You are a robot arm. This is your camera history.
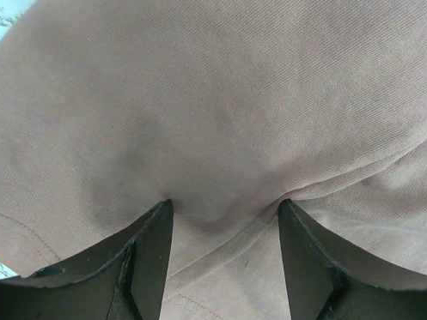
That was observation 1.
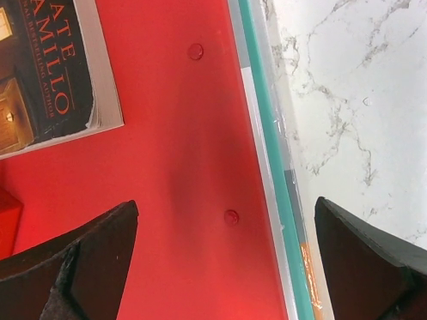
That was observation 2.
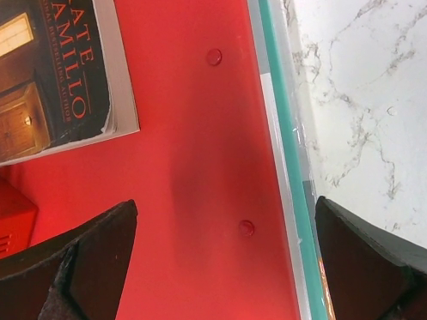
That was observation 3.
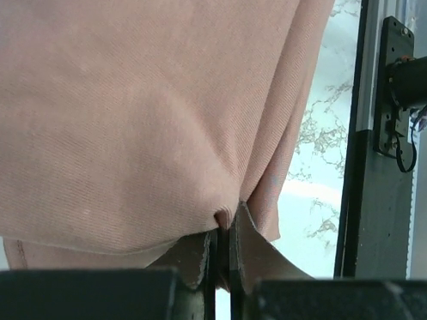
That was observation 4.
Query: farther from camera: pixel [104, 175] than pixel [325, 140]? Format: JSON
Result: {"value": false}
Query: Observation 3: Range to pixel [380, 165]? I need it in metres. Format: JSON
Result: {"value_m": 0.188}
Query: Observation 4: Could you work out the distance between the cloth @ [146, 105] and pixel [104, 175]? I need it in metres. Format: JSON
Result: {"value_m": 0.027}
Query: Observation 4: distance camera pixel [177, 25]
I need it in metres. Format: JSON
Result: {"value_m": 0.126}
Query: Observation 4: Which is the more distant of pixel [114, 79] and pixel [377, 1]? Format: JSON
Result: {"value": "pixel [377, 1]"}
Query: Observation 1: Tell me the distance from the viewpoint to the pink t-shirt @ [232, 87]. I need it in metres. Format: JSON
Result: {"value_m": 0.123}
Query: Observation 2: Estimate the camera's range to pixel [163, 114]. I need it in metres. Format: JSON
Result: {"value_m": 0.185}
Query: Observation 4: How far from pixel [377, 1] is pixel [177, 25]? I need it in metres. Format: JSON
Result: {"value_m": 0.459}
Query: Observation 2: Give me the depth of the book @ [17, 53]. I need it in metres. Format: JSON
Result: {"value_m": 0.205}
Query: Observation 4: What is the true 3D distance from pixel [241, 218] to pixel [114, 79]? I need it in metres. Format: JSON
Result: {"value_m": 0.062}
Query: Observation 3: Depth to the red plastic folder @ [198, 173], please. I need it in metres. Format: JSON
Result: {"value_m": 0.180}
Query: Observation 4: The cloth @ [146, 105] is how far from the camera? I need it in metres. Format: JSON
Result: {"value_m": 0.112}
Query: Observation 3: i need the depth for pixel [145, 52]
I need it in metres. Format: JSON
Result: {"value_m": 0.187}
